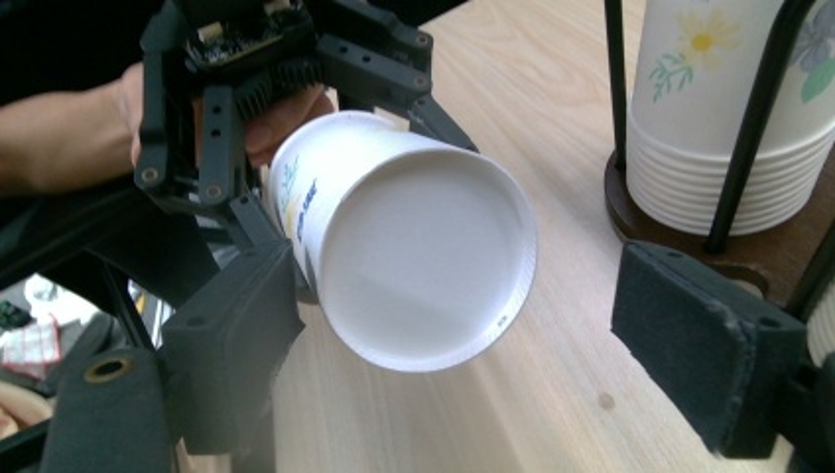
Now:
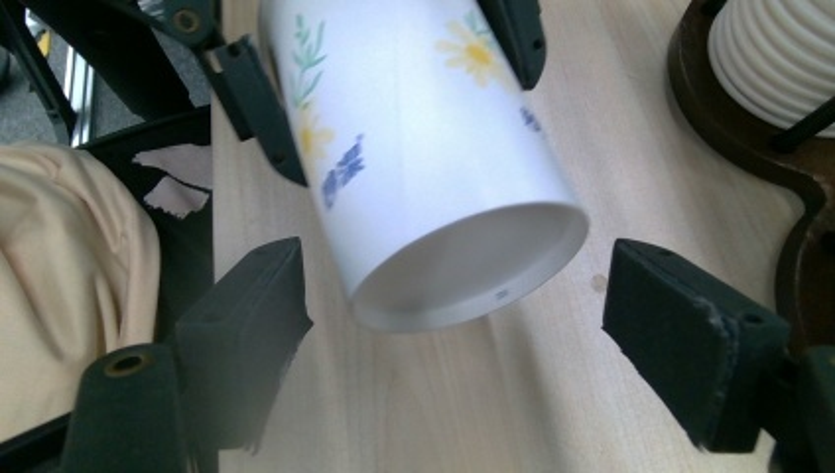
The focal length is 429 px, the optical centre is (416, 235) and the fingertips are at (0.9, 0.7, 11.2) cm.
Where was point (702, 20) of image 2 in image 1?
[619, 175]
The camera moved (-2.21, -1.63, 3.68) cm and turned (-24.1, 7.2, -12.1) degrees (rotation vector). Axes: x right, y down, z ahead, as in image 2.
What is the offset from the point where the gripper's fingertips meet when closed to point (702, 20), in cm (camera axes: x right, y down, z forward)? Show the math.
In image 1: (619, 175)
Lens distortion: small
With the camera's turn undone = (619, 175) rotated by (24.1, -7.2, 12.1) degrees = (607, 23)
Parallax in x = 607 - 702 = -95 px
Pixels from centre = 607 - 416 = 191 px
Depth = (focal length · move right - pixels from centre · move ahead) / parallax = (429 · (-2.21) - 191 · 3.68) / (-95) = (-948.09 - 702.88) / (-95) = -1650.97 / (-95) = 17.4 cm
Right of the camera = (x - centre x) · depth / focal length = (702 - 416) · 17.4 / 429 = 11.6 cm
Down from the camera = (y - centre y) · depth / focal length = (20 - 235) · 17.4 / 429 = -8.7 cm
From the fingertips = (right, down, depth) - fingertips = (11.6, -8.7, 17.4) - (0.9, 0.7, 11.2) = (10.7, -9.4, 6.2) cm
Is that point where the fingertips would close? no
